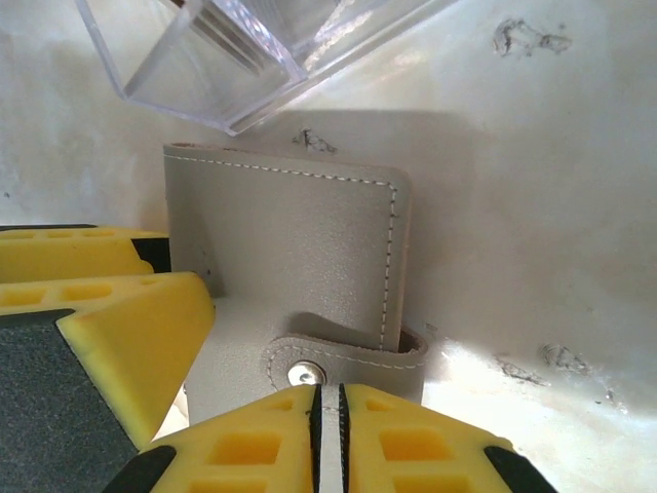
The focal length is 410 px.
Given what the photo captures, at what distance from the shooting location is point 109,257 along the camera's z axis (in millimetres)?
128

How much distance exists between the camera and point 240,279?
11.2cm

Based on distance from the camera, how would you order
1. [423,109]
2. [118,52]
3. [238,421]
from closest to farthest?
[238,421]
[423,109]
[118,52]

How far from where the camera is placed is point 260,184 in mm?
100

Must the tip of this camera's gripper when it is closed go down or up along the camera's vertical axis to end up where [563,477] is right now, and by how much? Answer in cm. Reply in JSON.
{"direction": "down", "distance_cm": 2.3}

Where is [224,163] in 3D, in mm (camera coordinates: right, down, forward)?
(-27, -22, 104)

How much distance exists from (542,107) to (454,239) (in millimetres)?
34

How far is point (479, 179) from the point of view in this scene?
9.2cm

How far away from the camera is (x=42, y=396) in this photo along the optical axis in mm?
78

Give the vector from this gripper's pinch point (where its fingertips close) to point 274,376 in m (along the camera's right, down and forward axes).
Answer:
(-0.015, -0.001, 0.017)

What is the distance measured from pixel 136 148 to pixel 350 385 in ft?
0.374

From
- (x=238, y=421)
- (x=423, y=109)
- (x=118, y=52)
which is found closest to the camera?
(x=238, y=421)

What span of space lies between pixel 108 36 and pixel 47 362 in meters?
0.111

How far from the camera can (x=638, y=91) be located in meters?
0.074

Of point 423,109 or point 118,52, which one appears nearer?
point 423,109

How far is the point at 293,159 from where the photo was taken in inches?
3.69

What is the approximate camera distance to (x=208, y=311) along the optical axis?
11.4cm

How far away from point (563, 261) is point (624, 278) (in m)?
0.012

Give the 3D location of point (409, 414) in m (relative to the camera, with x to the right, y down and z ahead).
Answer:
(0.015, 0.030, 0.074)

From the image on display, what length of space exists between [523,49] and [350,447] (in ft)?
0.270

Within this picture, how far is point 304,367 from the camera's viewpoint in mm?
102

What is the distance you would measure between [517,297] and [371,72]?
64mm

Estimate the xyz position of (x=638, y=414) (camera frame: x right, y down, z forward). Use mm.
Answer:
(70, 37, 90)

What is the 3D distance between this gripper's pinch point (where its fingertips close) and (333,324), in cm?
1.9

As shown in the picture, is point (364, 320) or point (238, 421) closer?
point (238, 421)

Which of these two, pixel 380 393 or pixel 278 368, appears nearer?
pixel 380 393

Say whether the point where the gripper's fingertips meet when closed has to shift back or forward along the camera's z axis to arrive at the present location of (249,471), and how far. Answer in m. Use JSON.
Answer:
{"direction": "back", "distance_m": 0.035}
